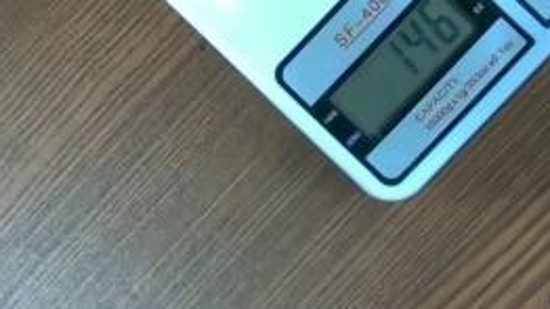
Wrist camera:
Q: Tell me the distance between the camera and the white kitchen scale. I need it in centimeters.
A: 22
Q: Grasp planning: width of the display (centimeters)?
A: 2
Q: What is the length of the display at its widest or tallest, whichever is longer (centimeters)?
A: 5
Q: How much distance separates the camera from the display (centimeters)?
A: 22
